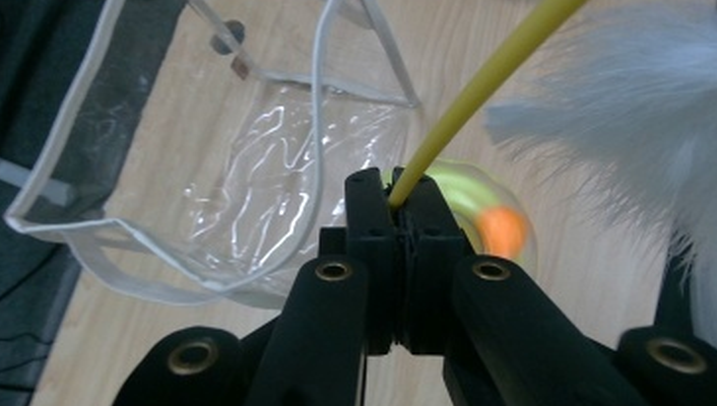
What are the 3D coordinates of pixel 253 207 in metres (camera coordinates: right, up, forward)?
(-0.119, -0.006, 0.482)

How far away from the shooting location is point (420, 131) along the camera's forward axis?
0.454 m

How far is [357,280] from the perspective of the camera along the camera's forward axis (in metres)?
0.075

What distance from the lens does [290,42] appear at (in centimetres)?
52.1

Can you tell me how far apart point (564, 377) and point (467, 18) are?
486 millimetres

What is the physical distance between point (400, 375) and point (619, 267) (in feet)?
0.727

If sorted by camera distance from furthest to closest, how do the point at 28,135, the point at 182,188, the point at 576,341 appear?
the point at 28,135 → the point at 182,188 → the point at 576,341

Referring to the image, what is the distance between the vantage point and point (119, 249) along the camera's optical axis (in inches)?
20.23

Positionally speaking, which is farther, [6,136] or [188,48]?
[6,136]

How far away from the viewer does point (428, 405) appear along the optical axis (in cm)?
39.1

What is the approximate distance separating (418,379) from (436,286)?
0.349 metres

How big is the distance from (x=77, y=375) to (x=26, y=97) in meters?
1.462

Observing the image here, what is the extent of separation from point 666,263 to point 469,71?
26.0 cm

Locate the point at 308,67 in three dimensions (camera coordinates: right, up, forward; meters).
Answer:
(-0.059, 0.159, 0.507)

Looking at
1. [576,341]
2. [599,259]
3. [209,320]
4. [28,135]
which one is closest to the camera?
[576,341]

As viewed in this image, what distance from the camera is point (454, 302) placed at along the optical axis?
77 mm

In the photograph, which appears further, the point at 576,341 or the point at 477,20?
the point at 477,20

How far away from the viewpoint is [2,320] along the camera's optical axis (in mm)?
1336

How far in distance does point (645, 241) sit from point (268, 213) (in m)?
0.368

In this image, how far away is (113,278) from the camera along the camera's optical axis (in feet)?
1.099

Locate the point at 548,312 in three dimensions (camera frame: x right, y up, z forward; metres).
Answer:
(0.029, -0.017, 0.066)

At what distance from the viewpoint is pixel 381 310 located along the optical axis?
0.088 metres

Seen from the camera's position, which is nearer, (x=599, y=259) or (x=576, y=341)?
(x=576, y=341)
